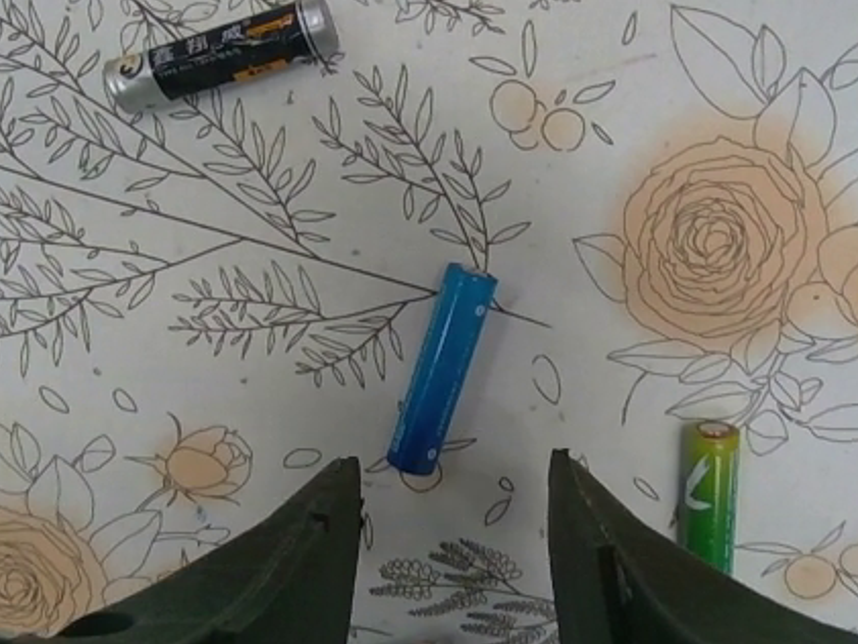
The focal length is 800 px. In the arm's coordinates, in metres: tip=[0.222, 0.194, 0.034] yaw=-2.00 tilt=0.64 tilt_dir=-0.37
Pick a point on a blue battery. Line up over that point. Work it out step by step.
Blue battery: pixel (467, 290)
Going straight down, the gripper lands at: (459, 442)
Offset right in the image ≈ 0.001 m
Offset up in the image ≈ 0.034 m
Image right, in the arm's axes = (cos(yaw), sin(yaw)) = (cos(-2.00), sin(-2.00)) = (-0.416, -0.909)
Image up, in the arm's axes = (-sin(yaw), cos(yaw)) = (0.909, -0.416)
Move = offset right × image right + offset up × image up = 0.001 × (-0.416, -0.909) + 0.034 × (0.909, -0.416) = (0.030, -0.015) m
New position = tip + move = (0.222, 0.194) + (0.030, -0.015) = (0.252, 0.179) m
Length of the move = √(0.030² + (-0.015)²) = 0.034 m
Lined up already (within 0.02 m)? 0.034 ≥ 0.02, so no
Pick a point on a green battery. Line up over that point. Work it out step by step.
Green battery: pixel (708, 510)
Going straight down, the gripper lands at: (459, 442)
Offset right in the image ≈ 0.052 m
Offset up in the image ≈ -0.012 m
Image right, in the arm's axes = (cos(yaw), sin(yaw)) = (cos(-2.00), sin(-2.00)) = (-0.416, -0.909)
Image up, in the arm's axes = (-sin(yaw), cos(yaw)) = (0.909, -0.416)
Move = offset right × image right + offset up × image up = 0.052 × (-0.416, -0.909) + (-0.012) × (0.909, -0.416) = (-0.033, -0.042) m
New position = tip + move = (0.222, 0.194) + (-0.033, -0.042) = (0.189, 0.152) m
Length of the move = √((-0.033)² + (-0.042)²) = 0.053 m
Lined up already (within 0.02 m)? 0.053 ≥ 0.02, so no
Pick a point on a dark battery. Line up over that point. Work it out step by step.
Dark battery: pixel (286, 35)
Going straight down, the gripper lands at: (459, 442)
Offset right in the image ≈ -0.031 m
Offset up in the image ≈ 0.079 m
Image right, in the arm's axes = (cos(yaw), sin(yaw)) = (cos(-2.00), sin(-2.00)) = (-0.416, -0.909)
Image up, in the arm's axes = (-sin(yaw), cos(yaw)) = (0.909, -0.416)
Move = offset right × image right + offset up × image up = -0.031 × (-0.416, -0.909) + 0.079 × (0.909, -0.416) = (0.085, -0.005) m
New position = tip + move = (0.222, 0.194) + (0.085, -0.005) = (0.307, 0.189) m
Length of the move = √(0.085² + (-0.005)²) = 0.085 m
Lined up already (within 0.02 m)? 0.085 ≥ 0.02, so no
